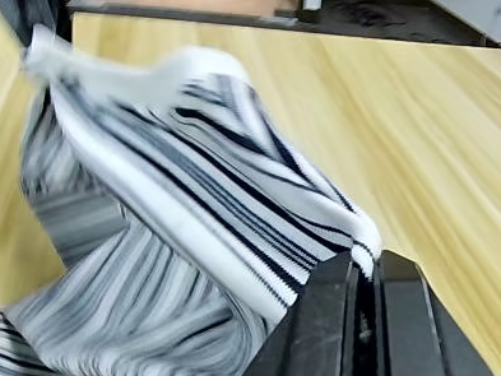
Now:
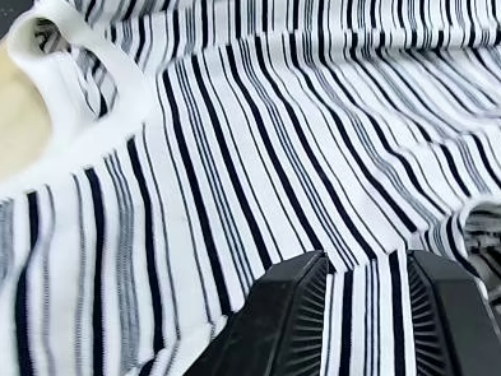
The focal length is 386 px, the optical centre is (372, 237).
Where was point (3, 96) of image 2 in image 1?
out of view
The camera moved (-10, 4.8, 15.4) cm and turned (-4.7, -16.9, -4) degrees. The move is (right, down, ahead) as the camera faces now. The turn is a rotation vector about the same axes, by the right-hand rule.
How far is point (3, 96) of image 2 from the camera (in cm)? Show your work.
Match in image 1: out of view, so can't triangulate
Depth ≈ 19.9 cm
